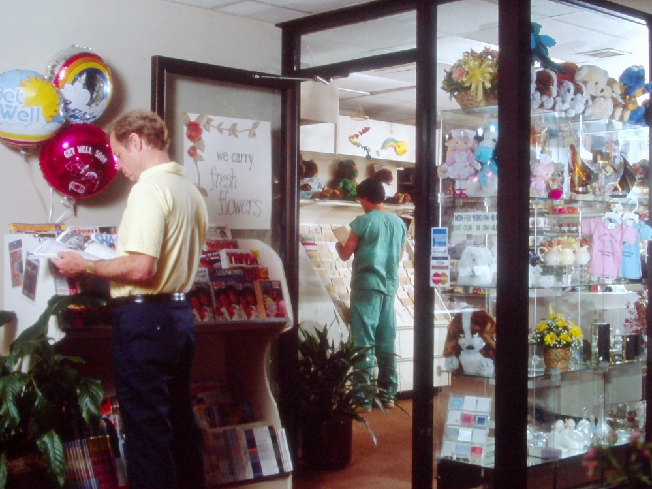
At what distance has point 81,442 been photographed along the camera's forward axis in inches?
124

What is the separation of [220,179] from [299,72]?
2.43 ft

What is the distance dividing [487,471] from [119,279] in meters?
1.80

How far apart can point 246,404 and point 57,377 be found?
119 centimetres

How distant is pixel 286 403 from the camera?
424 cm

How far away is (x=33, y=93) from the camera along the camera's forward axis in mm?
3175

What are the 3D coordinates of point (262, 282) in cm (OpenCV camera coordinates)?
(-29, 17, 374)

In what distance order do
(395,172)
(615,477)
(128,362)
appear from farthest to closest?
(395,172)
(128,362)
(615,477)

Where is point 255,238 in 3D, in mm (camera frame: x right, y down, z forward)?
(-359, -30, 4173)

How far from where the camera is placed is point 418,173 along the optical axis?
3676mm

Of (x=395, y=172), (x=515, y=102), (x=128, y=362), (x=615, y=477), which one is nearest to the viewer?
(x=615, y=477)

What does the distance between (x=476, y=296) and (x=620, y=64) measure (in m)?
1.77

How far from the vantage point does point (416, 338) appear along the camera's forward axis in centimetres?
370

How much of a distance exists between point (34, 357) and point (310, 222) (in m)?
4.26

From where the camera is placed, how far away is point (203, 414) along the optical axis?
3758 mm

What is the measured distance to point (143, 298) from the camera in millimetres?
2870

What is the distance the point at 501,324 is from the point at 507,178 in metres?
0.61

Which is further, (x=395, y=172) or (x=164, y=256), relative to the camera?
(x=395, y=172)

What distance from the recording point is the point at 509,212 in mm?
3356

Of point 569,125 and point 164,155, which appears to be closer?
point 164,155

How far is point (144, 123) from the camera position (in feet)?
9.82

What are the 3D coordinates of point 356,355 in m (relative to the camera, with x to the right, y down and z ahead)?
(0.17, 0.61, 4.47)

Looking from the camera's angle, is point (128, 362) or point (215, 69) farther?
point (215, 69)
